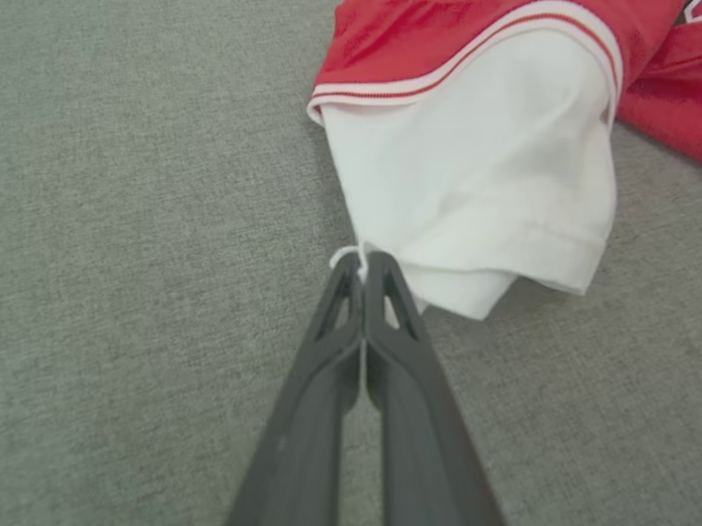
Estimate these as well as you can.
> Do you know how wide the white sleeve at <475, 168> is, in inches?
The white sleeve at <475, 168>: about 3.0 inches.
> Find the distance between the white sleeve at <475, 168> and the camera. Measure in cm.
Maybe 12.5 centimeters.
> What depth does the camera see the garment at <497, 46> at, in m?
Depth: 0.145 meters.
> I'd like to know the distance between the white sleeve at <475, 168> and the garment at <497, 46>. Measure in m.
Close to 0.045 meters.
